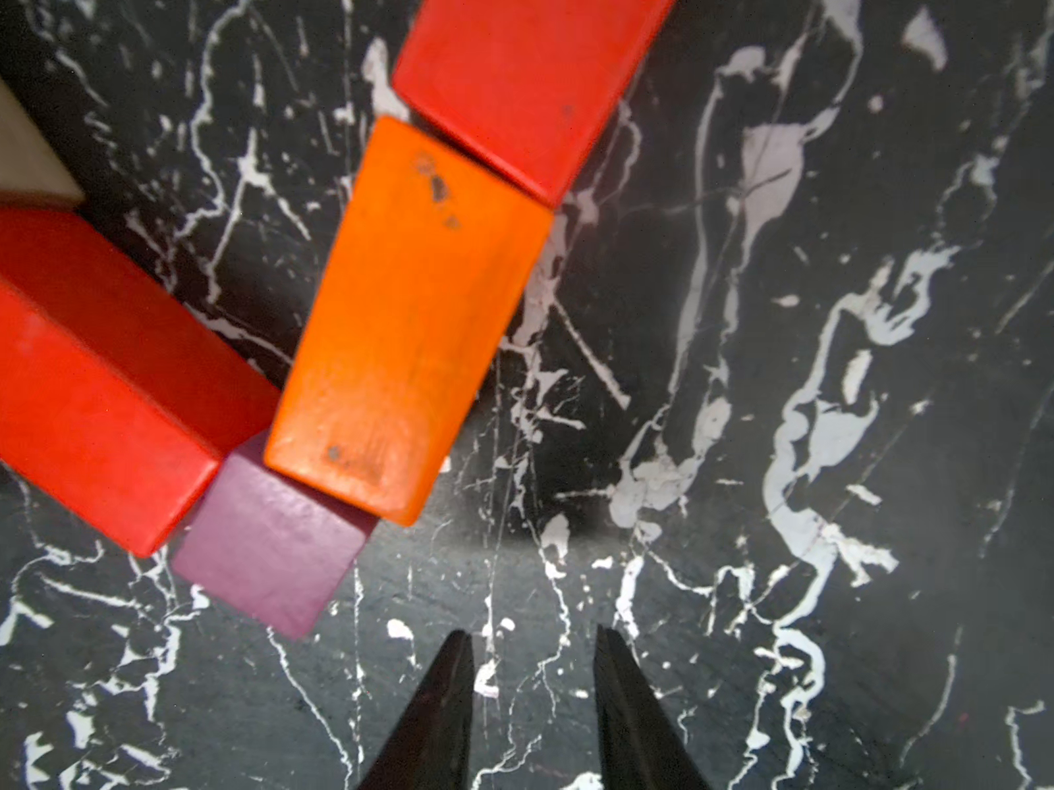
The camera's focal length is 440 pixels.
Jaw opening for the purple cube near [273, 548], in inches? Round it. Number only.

1

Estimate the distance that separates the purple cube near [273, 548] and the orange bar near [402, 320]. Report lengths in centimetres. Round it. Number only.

5

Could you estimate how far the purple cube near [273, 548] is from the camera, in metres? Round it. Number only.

0.08

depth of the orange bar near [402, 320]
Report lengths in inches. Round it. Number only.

3

